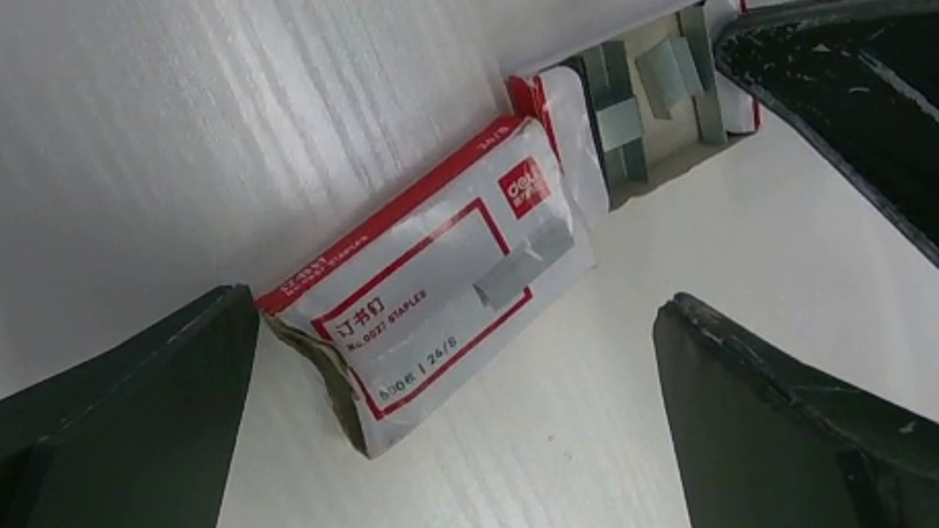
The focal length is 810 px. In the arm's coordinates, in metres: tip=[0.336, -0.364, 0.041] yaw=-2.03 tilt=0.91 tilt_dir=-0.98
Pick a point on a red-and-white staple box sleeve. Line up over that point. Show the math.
Red-and-white staple box sleeve: pixel (444, 282)
Spot straight below the gripper: (416, 301)
Gap right in the image ≈ 0.006 m
Gap up in the image ≈ 0.003 m
Image right, in the arm's axes = (cos(yaw), sin(yaw)) = (cos(-2.03), sin(-2.03)) = (-0.443, -0.896)
Image up, in the arm's axes = (-sin(yaw), cos(yaw)) = (0.896, -0.443)
Move = gap right * image right + gap up * image up = 0.006 * (-0.443, -0.896) + 0.003 * (0.896, -0.443) = (0.000, -0.007) m
Goal = tip + move = (0.336, -0.364) + (0.000, -0.007) = (0.336, -0.371) m
Distance to move = sqrt(0.000^2 + (-0.007)^2) = 0.007 m
Lined up already (within 0.02 m)? 0.007 < 0.02, so yes
